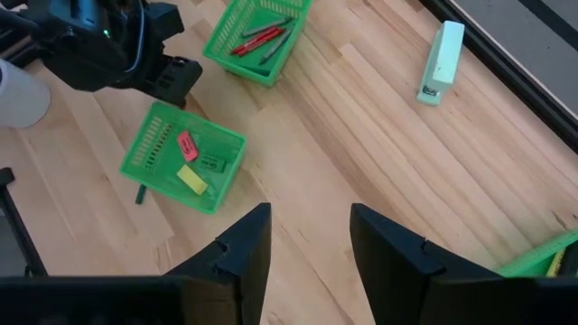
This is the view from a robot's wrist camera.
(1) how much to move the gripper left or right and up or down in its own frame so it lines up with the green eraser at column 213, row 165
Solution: left 0.120 m / down 0.103 m
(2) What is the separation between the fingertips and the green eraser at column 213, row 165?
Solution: 0.357 m
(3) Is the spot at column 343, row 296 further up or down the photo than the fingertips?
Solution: down
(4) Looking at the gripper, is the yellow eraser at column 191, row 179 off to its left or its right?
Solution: left
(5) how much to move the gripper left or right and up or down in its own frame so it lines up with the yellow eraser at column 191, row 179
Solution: left 0.151 m / down 0.119 m
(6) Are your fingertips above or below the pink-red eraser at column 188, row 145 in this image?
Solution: below
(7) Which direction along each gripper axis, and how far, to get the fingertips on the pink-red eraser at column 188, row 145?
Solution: left 0.159 m / down 0.075 m / forward 0.332 m
